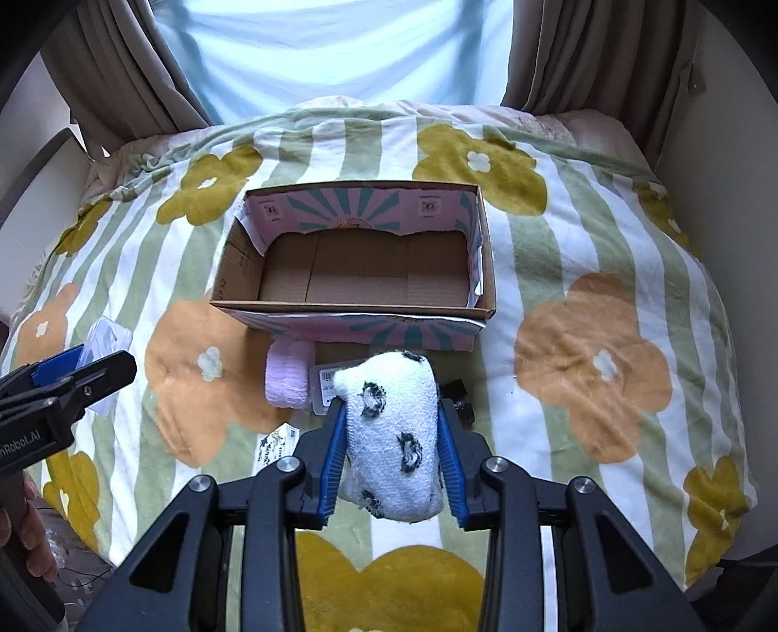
How long is it, the pale pink fabric roll (mm)? A rough figure will do. Answer: 81 mm
Tell me how far into the scene the pale pink fabric roll sits, measured from the camera. In mm, please. A rough figure will do. Answer: 318 mm
How far are the small flat grey packet @ (322,389) and the pale pink fabric roll @ (288,380) from each other (mm)? A rough figure will do. Answer: 40 mm
